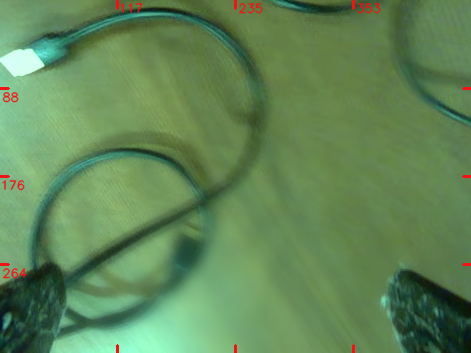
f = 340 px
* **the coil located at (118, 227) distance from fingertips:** 15 centimeters.
